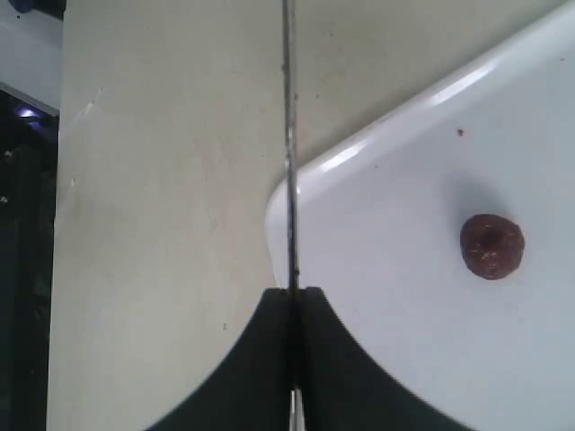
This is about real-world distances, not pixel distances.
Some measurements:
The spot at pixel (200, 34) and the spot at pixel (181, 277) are 9.9 in apart.
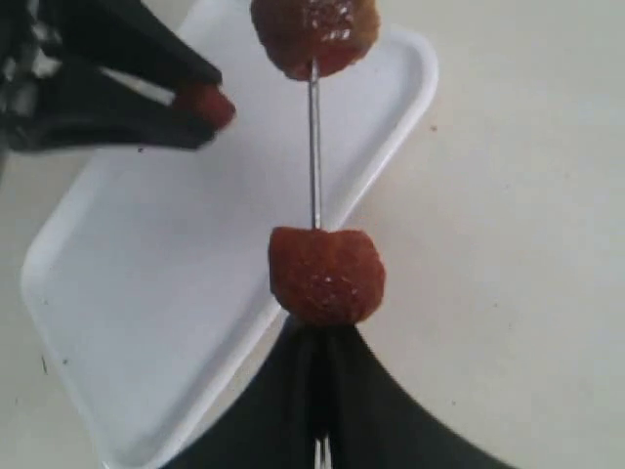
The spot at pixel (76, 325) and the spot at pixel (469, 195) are 9.6 in apart.
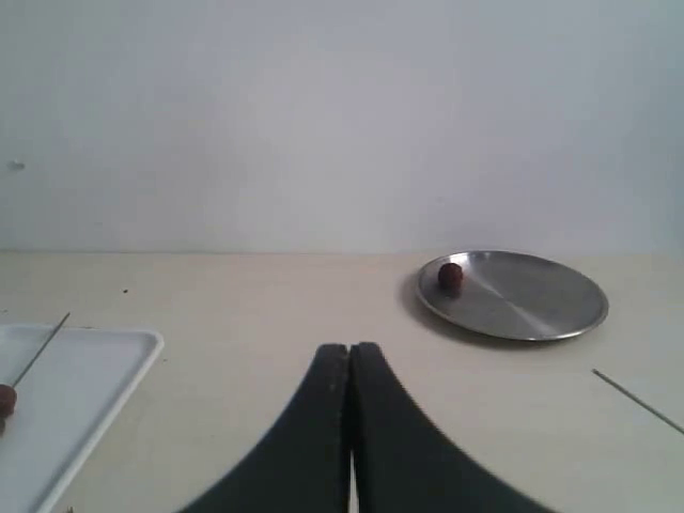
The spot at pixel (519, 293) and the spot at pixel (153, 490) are 17.0 in apart.
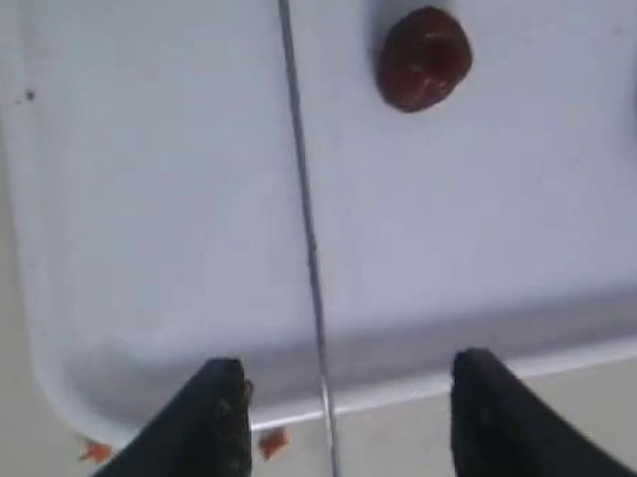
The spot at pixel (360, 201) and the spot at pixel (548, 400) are 3.6 in apart.
